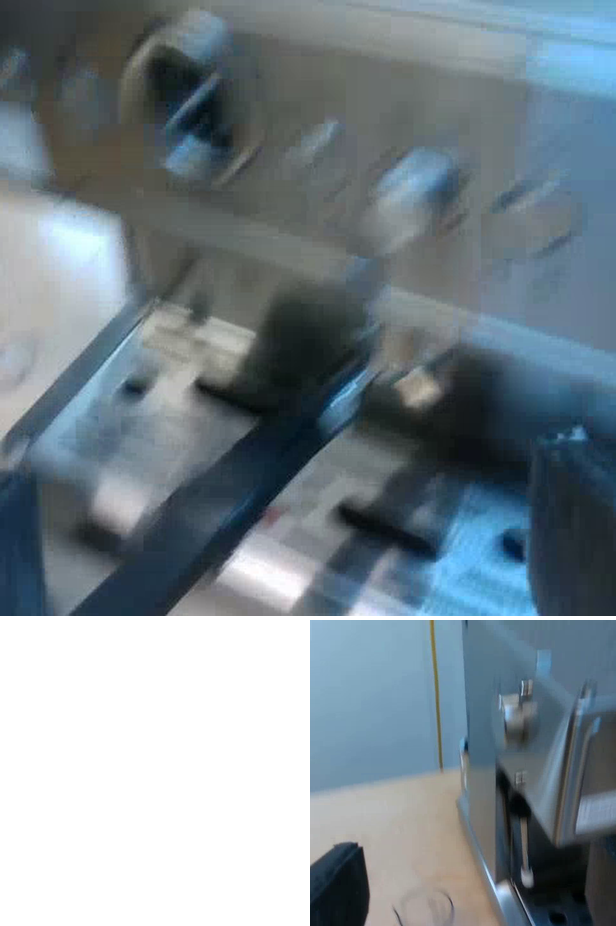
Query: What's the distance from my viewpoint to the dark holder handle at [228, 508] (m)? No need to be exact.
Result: 0.31 meters
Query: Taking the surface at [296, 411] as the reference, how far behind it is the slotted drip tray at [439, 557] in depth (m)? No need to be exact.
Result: 0.07 meters
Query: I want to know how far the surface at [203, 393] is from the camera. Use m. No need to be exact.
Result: 0.49 meters
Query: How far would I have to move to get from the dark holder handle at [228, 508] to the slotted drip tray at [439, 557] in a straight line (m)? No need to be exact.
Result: 0.15 meters
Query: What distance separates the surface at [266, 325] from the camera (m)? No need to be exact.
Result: 0.48 meters
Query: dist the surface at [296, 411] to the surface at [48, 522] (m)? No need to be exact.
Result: 0.19 meters
